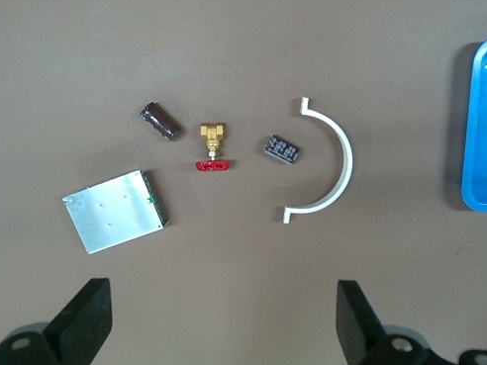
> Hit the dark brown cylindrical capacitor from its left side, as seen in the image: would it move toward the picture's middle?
Yes.
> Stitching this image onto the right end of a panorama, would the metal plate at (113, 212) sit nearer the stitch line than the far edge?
Yes.
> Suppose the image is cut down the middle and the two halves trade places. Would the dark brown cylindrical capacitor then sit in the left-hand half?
No.
